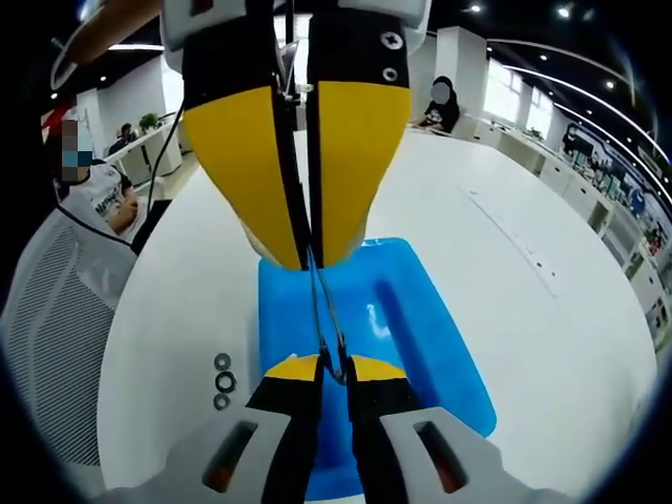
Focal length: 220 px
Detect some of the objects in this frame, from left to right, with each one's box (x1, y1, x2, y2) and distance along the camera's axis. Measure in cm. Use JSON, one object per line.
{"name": "metal washer", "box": [213, 393, 231, 411], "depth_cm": 12.7}
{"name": "metal washer", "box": [214, 353, 231, 372], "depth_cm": 15.2}
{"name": "blue plastic tray", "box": [258, 238, 497, 501], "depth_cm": 19.2}

